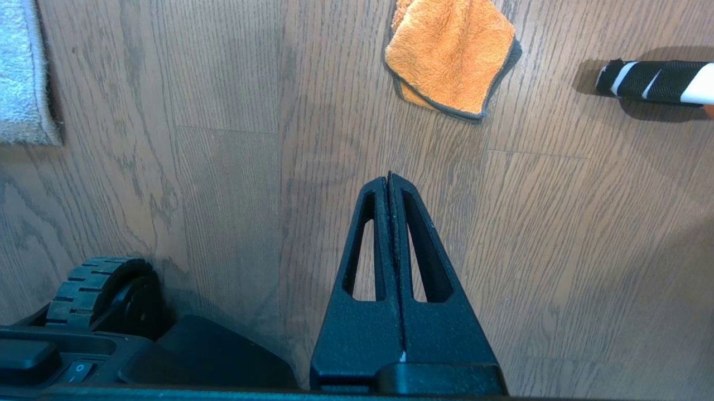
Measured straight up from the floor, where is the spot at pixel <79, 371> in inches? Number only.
8.2
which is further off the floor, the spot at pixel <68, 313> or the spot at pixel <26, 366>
spot at pixel <26, 366>
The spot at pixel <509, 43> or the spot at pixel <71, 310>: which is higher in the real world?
spot at pixel <71, 310>
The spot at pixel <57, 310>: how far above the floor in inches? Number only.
4.9
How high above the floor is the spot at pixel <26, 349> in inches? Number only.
8.0
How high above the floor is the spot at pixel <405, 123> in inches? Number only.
0.0
